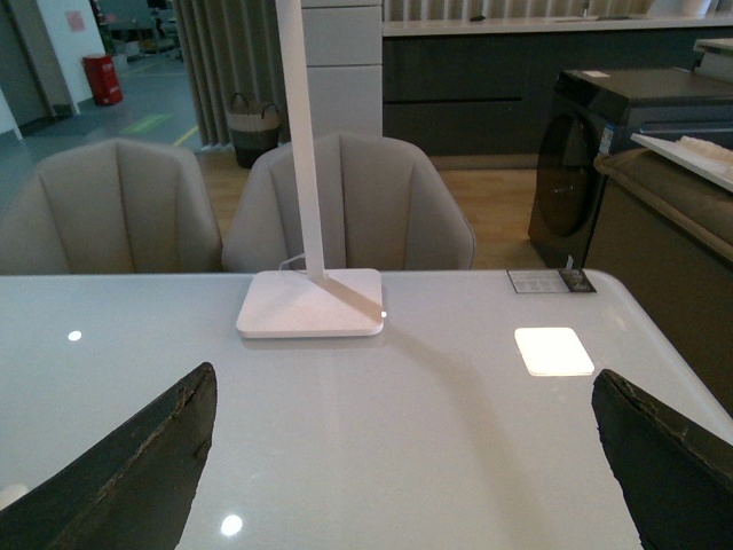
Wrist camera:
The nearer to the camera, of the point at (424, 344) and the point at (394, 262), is the point at (424, 344).
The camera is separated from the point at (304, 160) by 66.4 cm.
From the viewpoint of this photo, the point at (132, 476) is 6.9 cm away.
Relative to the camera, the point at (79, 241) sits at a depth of 99.4 cm.
